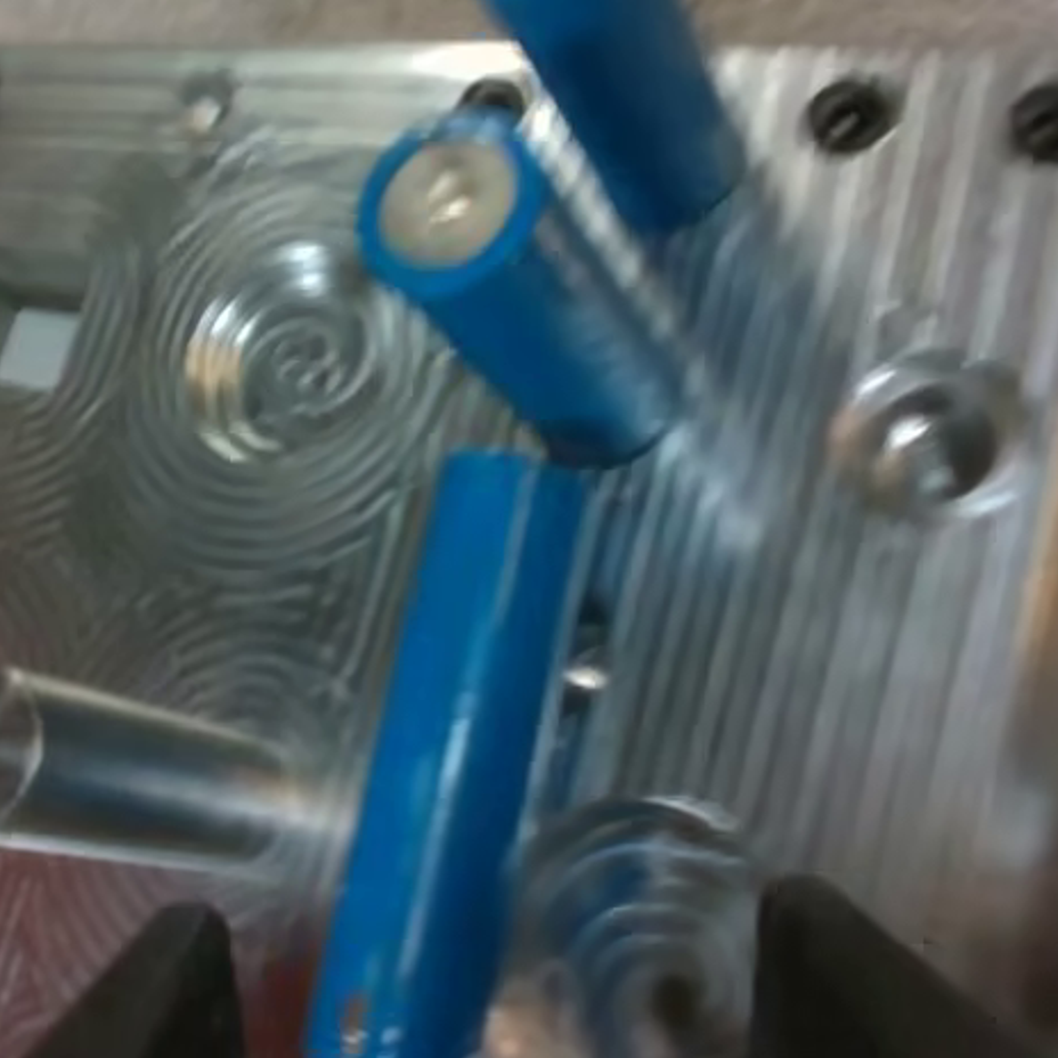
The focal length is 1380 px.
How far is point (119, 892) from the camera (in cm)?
17.0
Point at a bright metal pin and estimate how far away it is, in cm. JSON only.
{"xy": [96, 760], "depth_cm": 13.6}
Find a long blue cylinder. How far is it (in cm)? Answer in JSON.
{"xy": [448, 751], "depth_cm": 13.9}
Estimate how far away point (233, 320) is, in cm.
18.9
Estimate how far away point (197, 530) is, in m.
0.181
